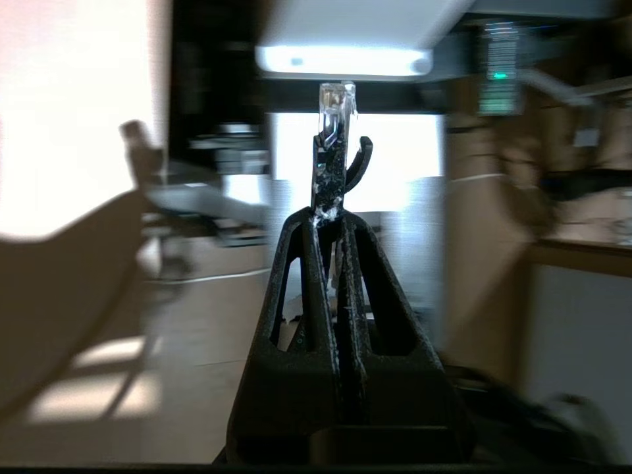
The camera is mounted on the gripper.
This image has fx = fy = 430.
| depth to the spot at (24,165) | 20 cm |
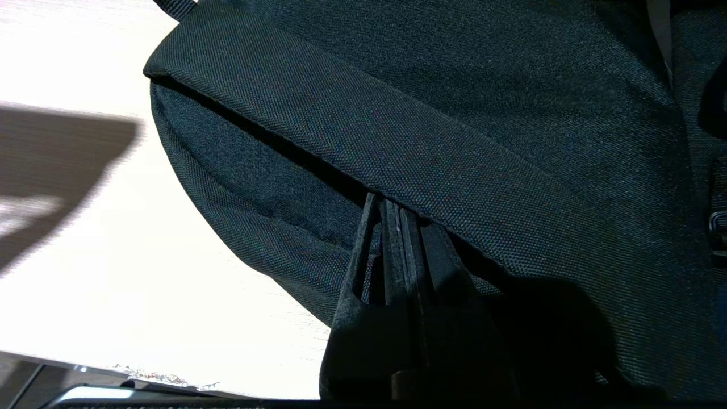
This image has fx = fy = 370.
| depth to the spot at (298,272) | 14 cm |
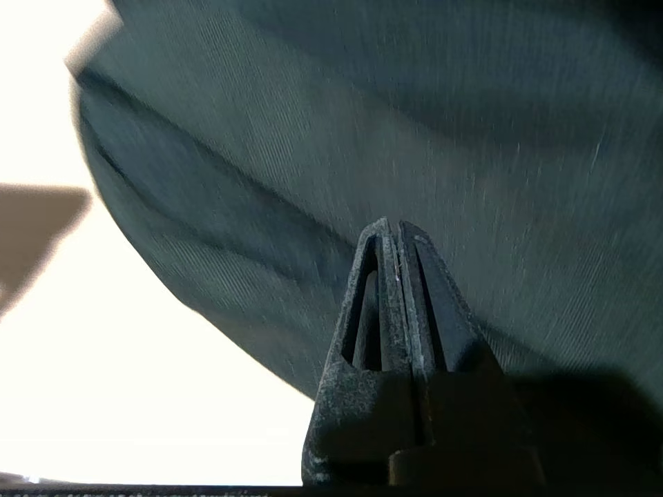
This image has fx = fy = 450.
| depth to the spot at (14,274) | 25 cm |
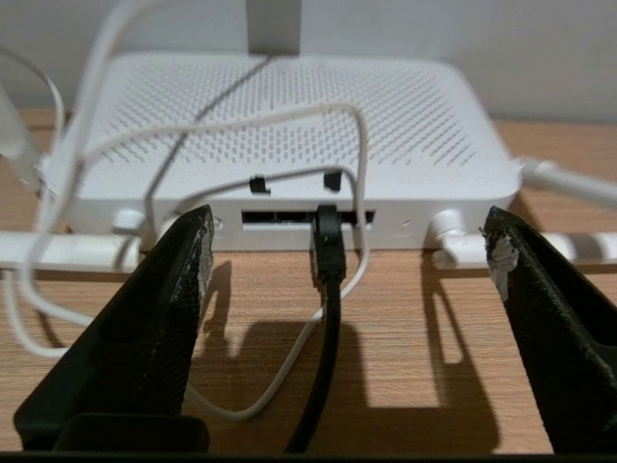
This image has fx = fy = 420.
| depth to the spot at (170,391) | 8 cm |
